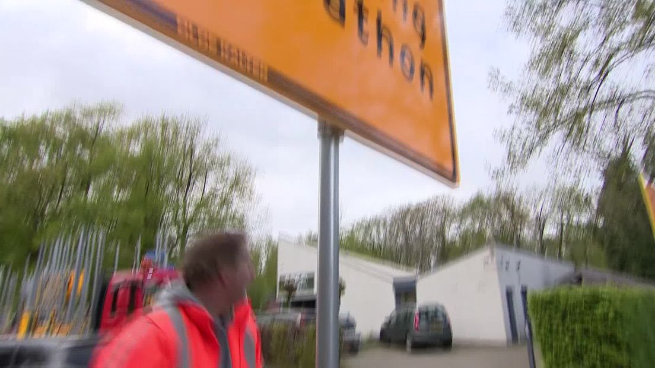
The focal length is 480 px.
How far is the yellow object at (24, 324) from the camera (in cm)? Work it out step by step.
Opposite edges: (27, 310), (19, 338)
True size ≈ 33.8 cm
Apparent size = √((27 - 19)² + (338 - 310)²) = 29 px
Depth = focal length · true size / apparent size = 480 · 33.8 / 29 = 559.4 cm
